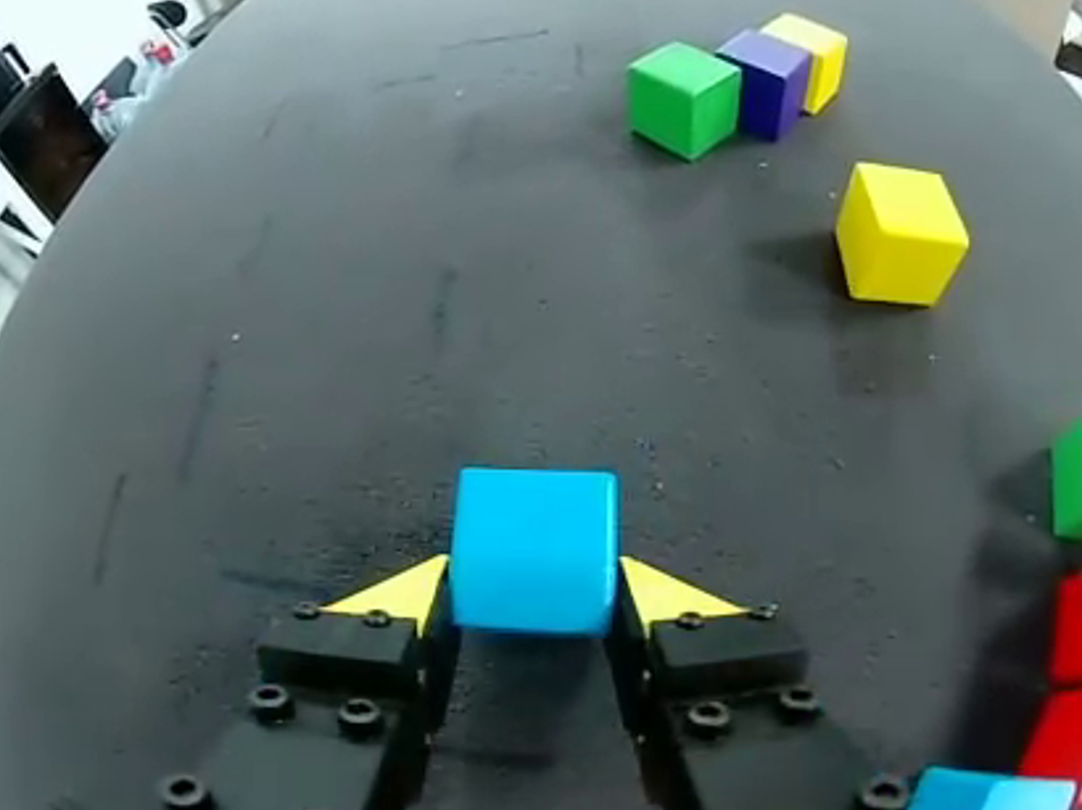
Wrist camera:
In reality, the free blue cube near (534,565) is 3.0 cm wide.
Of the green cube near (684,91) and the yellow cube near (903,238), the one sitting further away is the green cube.
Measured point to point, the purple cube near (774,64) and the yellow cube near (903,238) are 8.8 cm apart.
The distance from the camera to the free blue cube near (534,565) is 9.4 cm.
